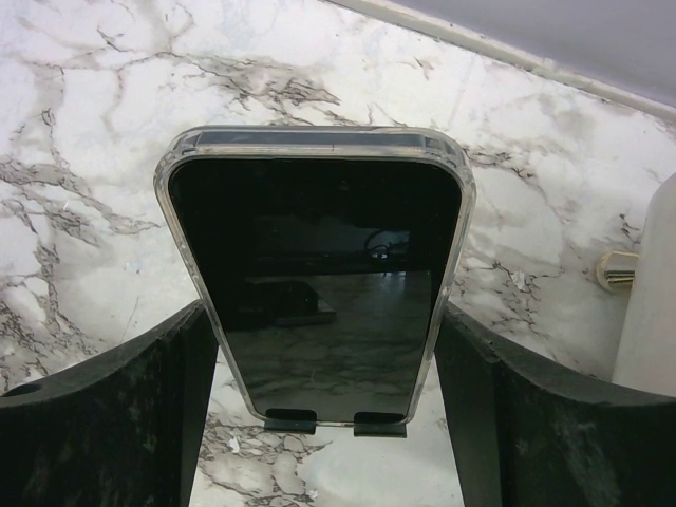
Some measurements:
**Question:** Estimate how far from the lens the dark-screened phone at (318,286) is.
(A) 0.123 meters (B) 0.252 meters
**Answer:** A

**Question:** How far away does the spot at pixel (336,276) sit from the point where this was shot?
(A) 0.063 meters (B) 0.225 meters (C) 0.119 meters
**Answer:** C

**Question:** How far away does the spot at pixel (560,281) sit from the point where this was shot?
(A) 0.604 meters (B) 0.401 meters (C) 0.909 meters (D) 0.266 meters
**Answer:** D

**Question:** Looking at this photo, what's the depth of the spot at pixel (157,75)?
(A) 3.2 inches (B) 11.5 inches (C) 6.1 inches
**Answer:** B

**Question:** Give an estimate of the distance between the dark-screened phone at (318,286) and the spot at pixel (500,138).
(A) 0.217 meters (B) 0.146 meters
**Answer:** A

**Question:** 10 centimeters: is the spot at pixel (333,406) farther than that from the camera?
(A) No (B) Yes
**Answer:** B

